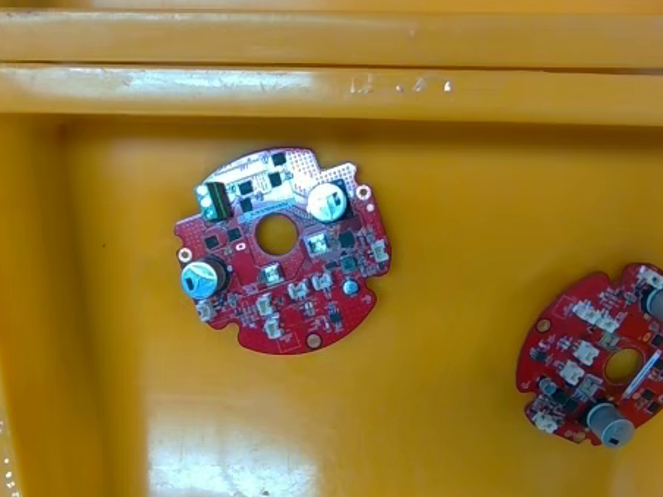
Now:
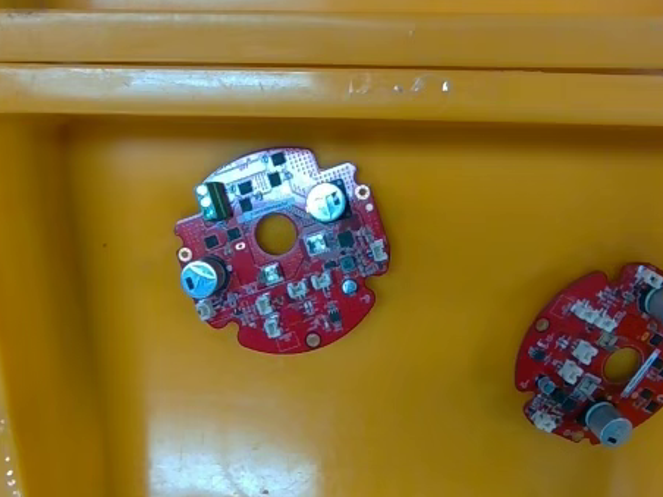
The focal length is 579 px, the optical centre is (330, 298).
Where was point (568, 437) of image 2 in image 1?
[569, 438]
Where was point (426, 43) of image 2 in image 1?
[428, 42]
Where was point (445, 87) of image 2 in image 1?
[447, 87]
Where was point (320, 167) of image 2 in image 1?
[321, 168]
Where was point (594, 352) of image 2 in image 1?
[596, 353]
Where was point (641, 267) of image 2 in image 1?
[643, 268]
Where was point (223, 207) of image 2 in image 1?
[223, 207]
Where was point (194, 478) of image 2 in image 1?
[194, 479]
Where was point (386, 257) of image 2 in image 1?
[387, 257]
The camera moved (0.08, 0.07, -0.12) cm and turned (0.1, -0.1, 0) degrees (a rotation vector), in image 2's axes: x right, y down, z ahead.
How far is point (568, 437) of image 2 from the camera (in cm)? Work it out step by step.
Same point in image 1: (569, 438)
Lens distortion: small
Without the rotation = (569, 438) rotated by (-0.1, 0.1, 0) degrees = (570, 439)
Disparity in x = 570 - 568 = 2 px, too small to triangulate
Depth ≈ 28.5 cm
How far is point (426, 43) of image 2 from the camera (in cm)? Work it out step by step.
Same point in image 1: (428, 42)
Lens distortion: small
Without the rotation = (428, 42) rotated by (-0.1, 0.1, 0) degrees = (429, 43)
Disparity in x = 429 - 426 = 3 px, too small to triangulate
Depth ≈ 17.8 cm
